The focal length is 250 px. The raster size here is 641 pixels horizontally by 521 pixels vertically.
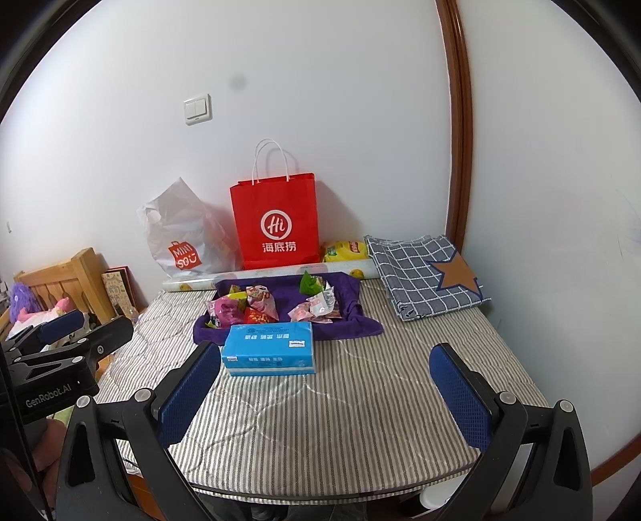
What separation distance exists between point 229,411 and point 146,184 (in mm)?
767

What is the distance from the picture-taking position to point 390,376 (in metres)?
0.390

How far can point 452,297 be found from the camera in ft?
1.753

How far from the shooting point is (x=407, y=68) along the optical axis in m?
0.521

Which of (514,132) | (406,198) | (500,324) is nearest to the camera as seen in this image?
(514,132)

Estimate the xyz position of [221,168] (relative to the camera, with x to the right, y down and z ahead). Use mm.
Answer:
(-315, -316, 656)

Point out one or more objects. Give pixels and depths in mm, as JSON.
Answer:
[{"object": "red paper bag", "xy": [277, 223], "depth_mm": 645}, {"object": "folded checked cloth", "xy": [421, 273], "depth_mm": 622}, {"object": "pink packet", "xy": [225, 311], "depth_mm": 485}, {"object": "purple cloth", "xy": [357, 325], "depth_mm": 475}, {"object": "blue tissue pack", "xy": [269, 348], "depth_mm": 386}]

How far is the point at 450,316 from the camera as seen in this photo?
20.29 inches

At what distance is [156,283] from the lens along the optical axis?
0.841 metres

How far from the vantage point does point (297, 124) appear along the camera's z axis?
2.002ft

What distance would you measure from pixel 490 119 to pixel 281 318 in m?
0.769

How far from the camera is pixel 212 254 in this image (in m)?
0.649

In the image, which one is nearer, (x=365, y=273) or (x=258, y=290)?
(x=258, y=290)

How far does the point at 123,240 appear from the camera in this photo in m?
0.735

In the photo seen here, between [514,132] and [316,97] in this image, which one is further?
[316,97]

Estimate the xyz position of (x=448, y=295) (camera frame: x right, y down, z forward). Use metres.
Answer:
(0.296, 0.054, 0.541)

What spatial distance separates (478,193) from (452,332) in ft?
1.479

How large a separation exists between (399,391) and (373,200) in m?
0.569
